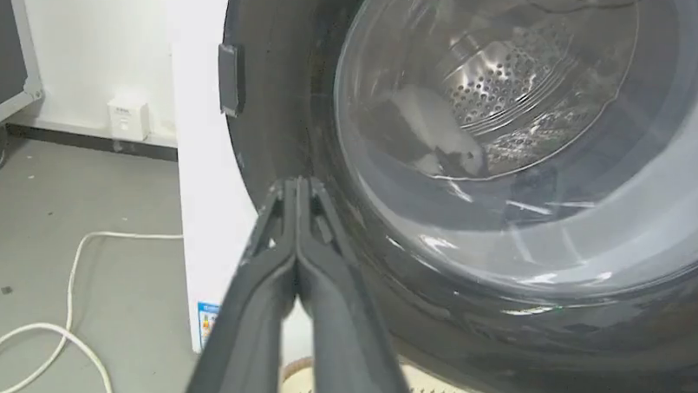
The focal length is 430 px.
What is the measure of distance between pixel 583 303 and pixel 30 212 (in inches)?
40.69

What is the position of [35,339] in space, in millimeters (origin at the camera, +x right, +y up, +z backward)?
(-498, -231, -633)

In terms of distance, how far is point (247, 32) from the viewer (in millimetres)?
334

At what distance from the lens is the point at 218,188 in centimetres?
45.3

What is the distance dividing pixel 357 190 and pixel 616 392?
11.26 inches

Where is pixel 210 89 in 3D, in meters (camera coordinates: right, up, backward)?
(-0.132, 0.101, -0.387)

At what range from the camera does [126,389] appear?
1.955ft

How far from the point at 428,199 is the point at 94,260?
675mm

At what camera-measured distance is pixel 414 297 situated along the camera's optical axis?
0.45 m

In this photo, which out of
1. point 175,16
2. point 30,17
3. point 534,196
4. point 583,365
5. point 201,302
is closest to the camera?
point 175,16

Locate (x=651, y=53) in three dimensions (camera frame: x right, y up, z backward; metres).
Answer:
(0.260, 0.123, -0.377)

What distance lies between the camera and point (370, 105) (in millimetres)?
417

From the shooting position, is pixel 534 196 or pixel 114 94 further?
pixel 114 94

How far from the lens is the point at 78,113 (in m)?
1.05

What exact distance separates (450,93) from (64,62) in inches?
39.92

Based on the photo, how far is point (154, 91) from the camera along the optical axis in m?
1.01

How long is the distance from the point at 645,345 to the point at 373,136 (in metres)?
0.31

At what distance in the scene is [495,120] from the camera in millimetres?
432

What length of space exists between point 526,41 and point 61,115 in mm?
1161

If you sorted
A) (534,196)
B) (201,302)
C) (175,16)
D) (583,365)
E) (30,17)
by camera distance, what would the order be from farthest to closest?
(30,17) → (201,302) → (534,196) → (583,365) → (175,16)

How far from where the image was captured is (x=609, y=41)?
381mm

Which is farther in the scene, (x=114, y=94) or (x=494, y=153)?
(x=114, y=94)

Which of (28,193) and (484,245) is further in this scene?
(28,193)
